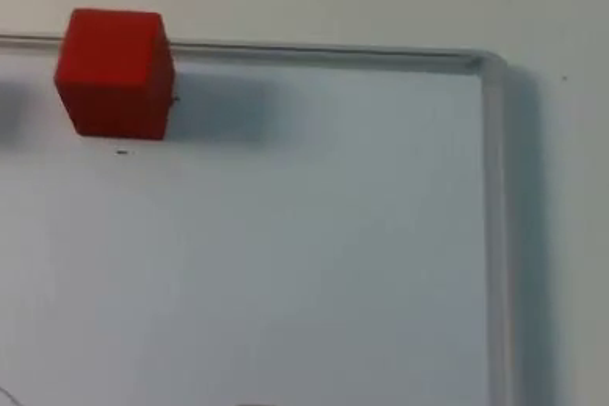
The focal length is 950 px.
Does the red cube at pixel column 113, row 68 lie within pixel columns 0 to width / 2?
yes

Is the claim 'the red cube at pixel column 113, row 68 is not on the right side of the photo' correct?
yes

